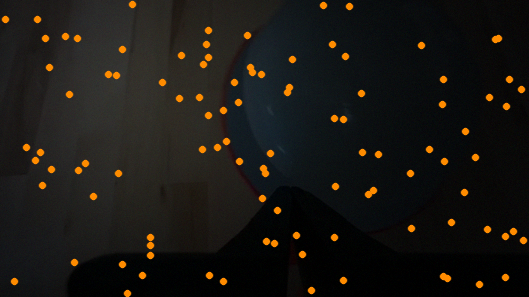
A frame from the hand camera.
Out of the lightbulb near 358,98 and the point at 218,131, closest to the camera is the lightbulb near 358,98.
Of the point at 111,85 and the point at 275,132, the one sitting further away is the point at 111,85.
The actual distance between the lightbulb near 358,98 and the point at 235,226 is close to 18.1 cm.
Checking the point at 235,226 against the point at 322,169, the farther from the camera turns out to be the point at 235,226.
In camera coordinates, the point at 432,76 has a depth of 10.6 cm.
